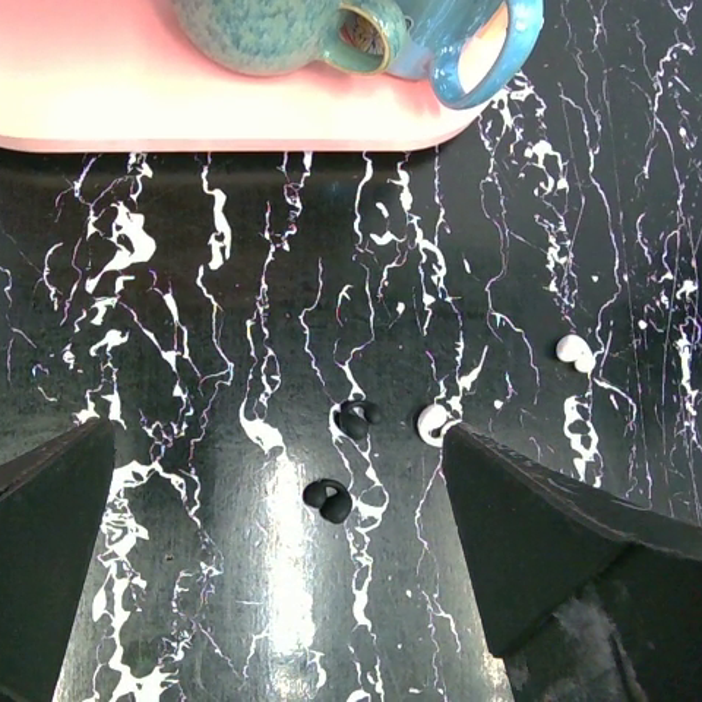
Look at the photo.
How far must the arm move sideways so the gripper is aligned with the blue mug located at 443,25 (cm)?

Right: 8.8 centimeters.

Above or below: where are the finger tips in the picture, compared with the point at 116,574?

Above.

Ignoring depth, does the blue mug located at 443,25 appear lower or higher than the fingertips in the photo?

Higher.

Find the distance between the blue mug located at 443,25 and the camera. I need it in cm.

31.1 centimeters.

